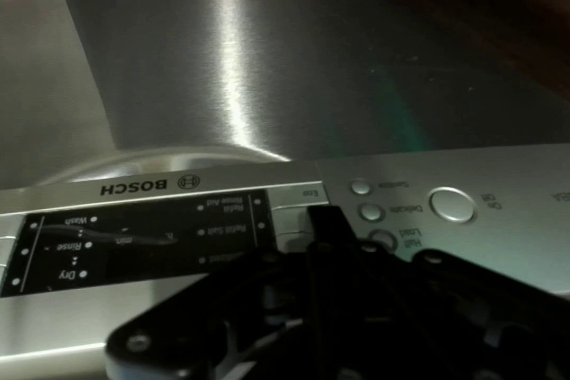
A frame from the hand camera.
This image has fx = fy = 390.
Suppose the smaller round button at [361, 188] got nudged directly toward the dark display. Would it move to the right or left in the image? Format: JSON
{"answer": "left"}
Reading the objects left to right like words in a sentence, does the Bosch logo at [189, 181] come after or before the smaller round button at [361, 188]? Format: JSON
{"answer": "before"}
